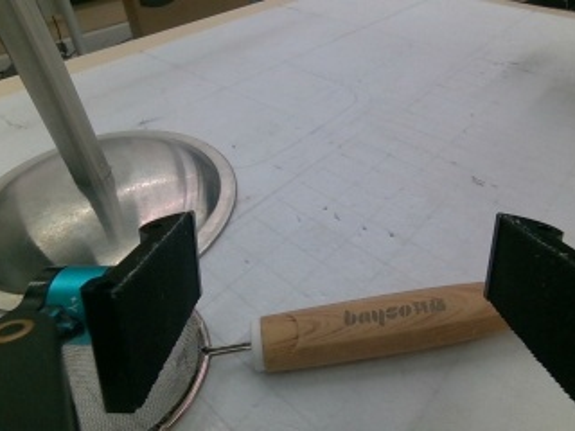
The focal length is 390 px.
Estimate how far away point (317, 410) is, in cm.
14.0
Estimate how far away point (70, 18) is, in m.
1.660
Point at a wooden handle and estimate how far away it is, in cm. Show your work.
Location: (374, 325)
Opposite edges: (372, 296), (382, 356)
Apparent size = sqrt((382 - 372)**2 + (356 - 296)**2) = 61 px
Actual size ~ 2.3 cm
Distance from the camera = focal length * actual size / apparent size = 390 * 2.3 / 61 = 14.7 cm
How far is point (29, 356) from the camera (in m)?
0.056
